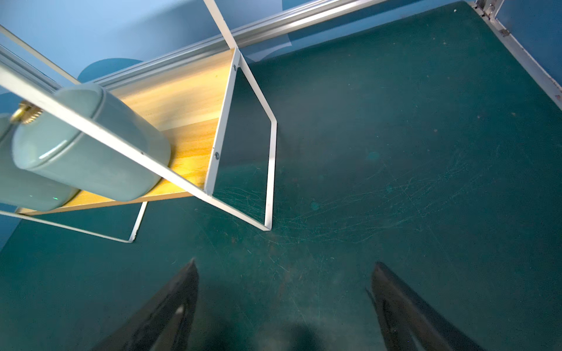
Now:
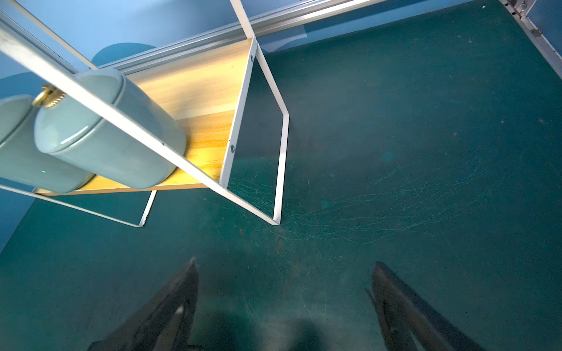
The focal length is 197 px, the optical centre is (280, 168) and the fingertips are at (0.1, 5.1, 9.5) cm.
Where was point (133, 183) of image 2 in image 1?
[118, 196]
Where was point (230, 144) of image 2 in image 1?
[214, 152]
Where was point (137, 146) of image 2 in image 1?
[119, 158]
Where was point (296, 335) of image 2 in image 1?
[290, 340]
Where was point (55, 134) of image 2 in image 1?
[33, 150]
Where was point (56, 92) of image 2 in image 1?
[34, 108]
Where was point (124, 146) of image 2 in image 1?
[106, 158]
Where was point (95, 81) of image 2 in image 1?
[74, 96]
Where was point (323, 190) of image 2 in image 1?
[313, 193]
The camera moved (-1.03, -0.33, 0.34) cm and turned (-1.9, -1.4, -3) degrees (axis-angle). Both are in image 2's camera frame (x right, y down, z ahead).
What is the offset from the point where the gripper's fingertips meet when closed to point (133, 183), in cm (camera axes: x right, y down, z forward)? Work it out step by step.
Match in image 1: (118, 196)
Lens distortion: small
Without the rotation = (118, 196) rotated by (1.9, 1.4, 3) degrees = (125, 181)
Parallax in x = 125 - 133 = -8 px, too small to triangulate
Estimated depth ≈ 18.5 cm
Right of the camera = (x - centre x) × depth / focal length = (133 - 280) × 18.5 / 197 = -13.8 cm
Down from the camera = (y - centre y) × depth / focal length = (183 - 168) × 18.5 / 197 = 1.4 cm
Offset = (right, down, depth) - fingertips = (-13.8, 1.4, 18.5) - (0.1, 5.1, 9.5) = (-13.9, -3.7, 9.0) cm
Between the fingers? no
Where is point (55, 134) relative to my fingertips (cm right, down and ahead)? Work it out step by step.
Match in image 1: (33, 150)
Lens distortion: small, but non-square pixels can throw off triangulation
Estimated depth ≈ 14.1 cm
Right of the camera ≈ -16.2 cm
Down from the camera ≈ -2.2 cm
Offset = (right, down, depth) - fingertips = (-16.2, -2.2, 14.1) - (0.1, 5.1, 9.5) = (-16.3, -7.3, 4.6) cm
Between the fingers? no
